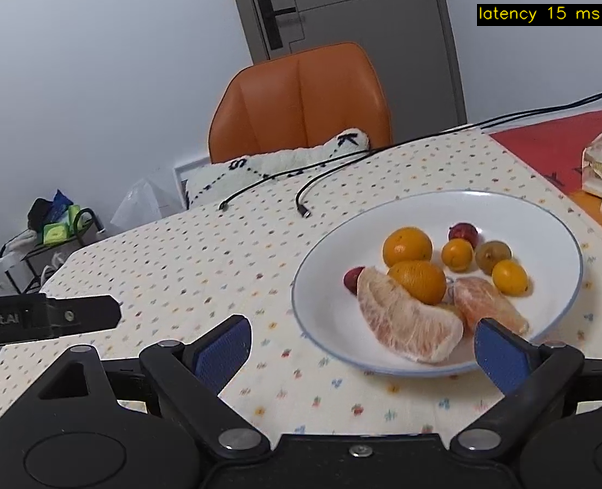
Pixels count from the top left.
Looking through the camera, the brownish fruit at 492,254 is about 10.8 inches away.
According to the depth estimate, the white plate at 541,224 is 10.8 inches from the camera.
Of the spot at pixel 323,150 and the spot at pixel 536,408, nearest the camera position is the spot at pixel 536,408.
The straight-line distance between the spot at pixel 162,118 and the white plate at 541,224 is 69.5 inches.
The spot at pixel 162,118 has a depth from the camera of 68.2 inches.
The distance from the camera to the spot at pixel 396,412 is 8.8 inches.
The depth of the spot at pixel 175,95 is 66.4 inches.
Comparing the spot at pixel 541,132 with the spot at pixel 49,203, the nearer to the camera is the spot at pixel 541,132.
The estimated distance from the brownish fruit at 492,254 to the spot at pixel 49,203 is 82.0 inches.
